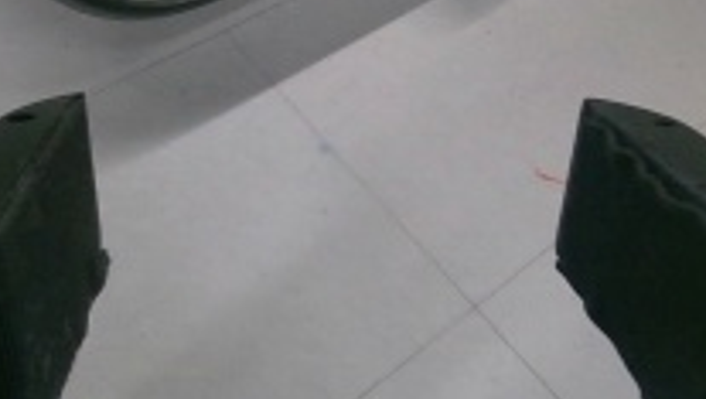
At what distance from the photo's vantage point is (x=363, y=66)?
19.1cm

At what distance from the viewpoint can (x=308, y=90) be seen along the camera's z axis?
183 mm

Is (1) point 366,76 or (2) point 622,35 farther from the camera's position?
(2) point 622,35

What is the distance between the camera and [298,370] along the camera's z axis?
145mm

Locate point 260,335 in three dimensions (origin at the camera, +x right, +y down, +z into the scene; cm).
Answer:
(-1.9, 2.7, 14.8)

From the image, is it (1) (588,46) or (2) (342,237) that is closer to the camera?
(2) (342,237)

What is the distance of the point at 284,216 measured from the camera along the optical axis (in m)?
0.163

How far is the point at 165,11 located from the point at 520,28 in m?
0.103

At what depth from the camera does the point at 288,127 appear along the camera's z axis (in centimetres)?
17.6

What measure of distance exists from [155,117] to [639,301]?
4.57 inches

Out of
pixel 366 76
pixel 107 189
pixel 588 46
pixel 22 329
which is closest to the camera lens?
pixel 22 329

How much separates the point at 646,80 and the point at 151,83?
13.1cm

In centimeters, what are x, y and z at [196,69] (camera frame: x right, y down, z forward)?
(-3.9, -3.2, 18.0)

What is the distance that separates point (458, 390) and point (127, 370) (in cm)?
6.6

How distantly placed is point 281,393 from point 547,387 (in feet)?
0.180

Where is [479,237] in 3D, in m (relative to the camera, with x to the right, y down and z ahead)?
(0.028, 0.009, 0.171)

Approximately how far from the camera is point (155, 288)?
14.8cm

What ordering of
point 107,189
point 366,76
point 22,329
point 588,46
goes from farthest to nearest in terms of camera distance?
point 588,46 > point 366,76 > point 107,189 > point 22,329

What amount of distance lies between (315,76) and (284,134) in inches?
0.79

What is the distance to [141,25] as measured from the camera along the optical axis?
18.4 centimetres

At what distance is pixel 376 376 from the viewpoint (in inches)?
5.84

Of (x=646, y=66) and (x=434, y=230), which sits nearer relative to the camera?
(x=434, y=230)

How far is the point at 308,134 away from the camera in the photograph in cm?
17.6
